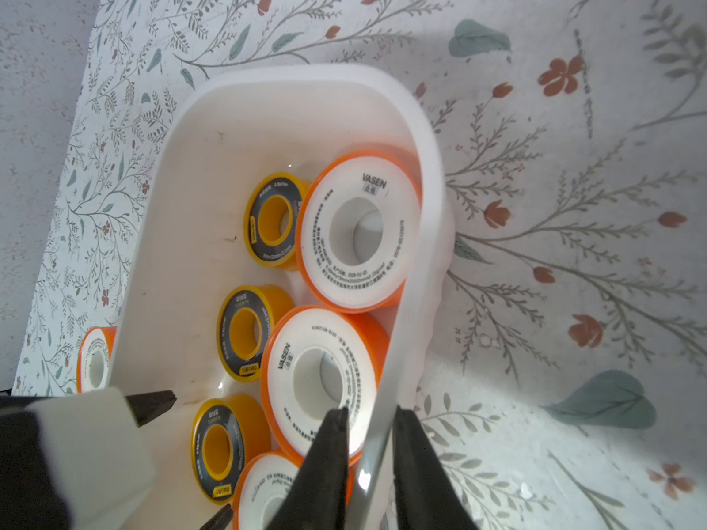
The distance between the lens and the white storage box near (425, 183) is 9 centimeters.
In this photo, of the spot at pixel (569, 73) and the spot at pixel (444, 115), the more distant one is the spot at pixel (444, 115).
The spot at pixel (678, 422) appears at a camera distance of 10 centimeters.
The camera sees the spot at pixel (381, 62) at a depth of 17 centimeters.
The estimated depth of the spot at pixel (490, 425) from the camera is 13 centimeters.
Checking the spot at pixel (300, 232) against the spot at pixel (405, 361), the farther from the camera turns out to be the spot at pixel (300, 232).
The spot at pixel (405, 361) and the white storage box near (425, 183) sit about 5 centimeters from each other.
